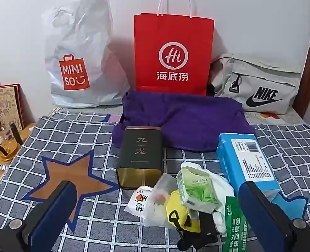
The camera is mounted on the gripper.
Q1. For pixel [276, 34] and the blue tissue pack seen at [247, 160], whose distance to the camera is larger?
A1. pixel [276, 34]

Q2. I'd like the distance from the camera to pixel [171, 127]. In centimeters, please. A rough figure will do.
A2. 51 cm

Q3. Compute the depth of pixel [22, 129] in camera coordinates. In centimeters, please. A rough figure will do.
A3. 77 cm

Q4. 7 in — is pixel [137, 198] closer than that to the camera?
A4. no

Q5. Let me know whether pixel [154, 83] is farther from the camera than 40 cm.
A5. yes

